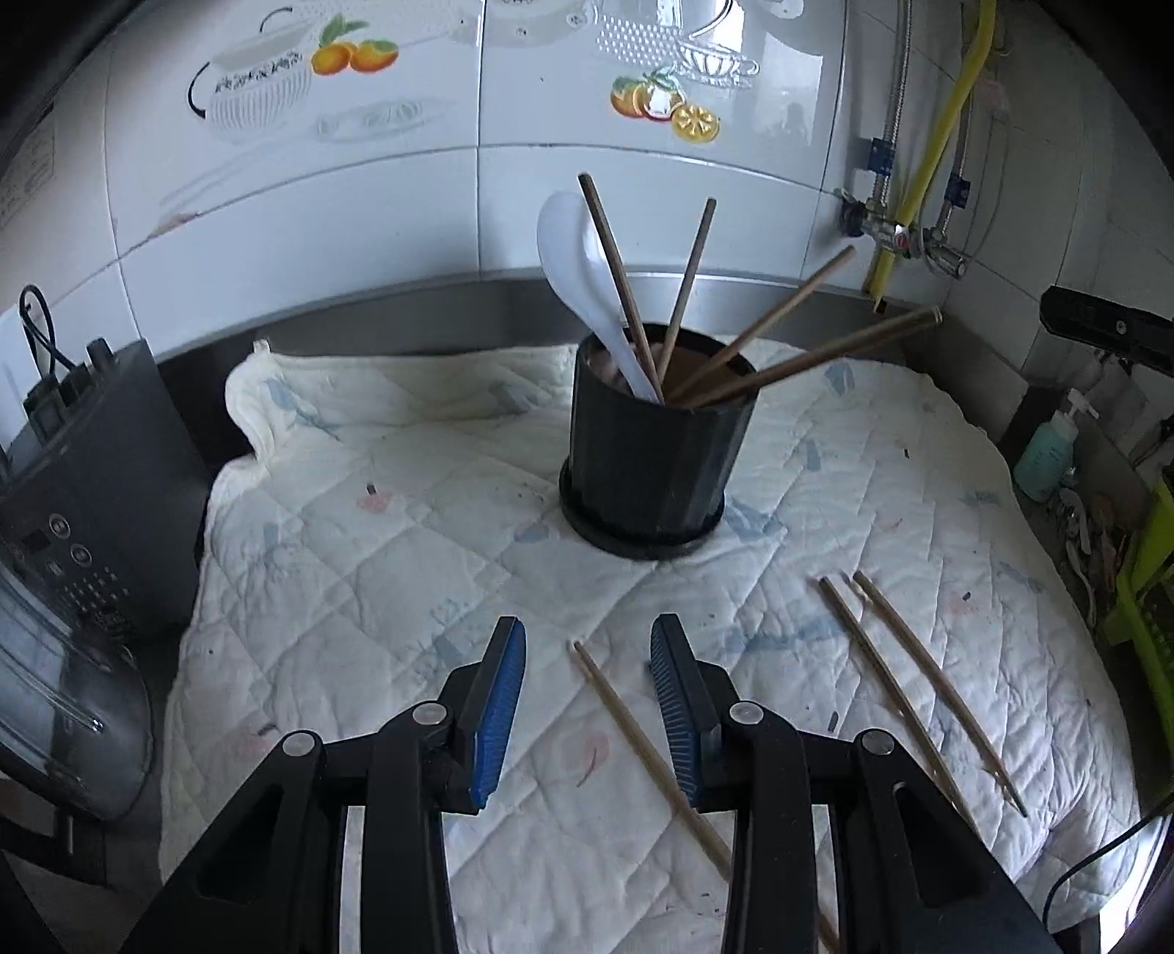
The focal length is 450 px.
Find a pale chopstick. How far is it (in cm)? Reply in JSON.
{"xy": [817, 279], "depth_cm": 22.2}
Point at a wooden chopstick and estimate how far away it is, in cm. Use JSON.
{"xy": [886, 610], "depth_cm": 25.2}
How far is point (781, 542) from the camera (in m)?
0.298
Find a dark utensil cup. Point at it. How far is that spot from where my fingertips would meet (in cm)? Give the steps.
Where the fingertips would meet: pixel (587, 627), depth ≈ 13.1 cm
Dark utensil cup: pixel (646, 472), depth ≈ 23.8 cm
Forward = object depth − fingertip depth = 23.8 − 13.1 = 10.7 cm
Right of the fingertips ≈ 3.1 cm
Down from the fingertips ≈ -5.5 cm
Distance = √(forward² + right² + down²) = √(10.7² + 3.1² + (-5.5)²) = 12.4 cm
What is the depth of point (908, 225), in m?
0.348
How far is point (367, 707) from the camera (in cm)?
19.8
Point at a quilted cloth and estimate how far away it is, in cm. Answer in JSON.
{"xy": [393, 514], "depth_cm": 29.0}
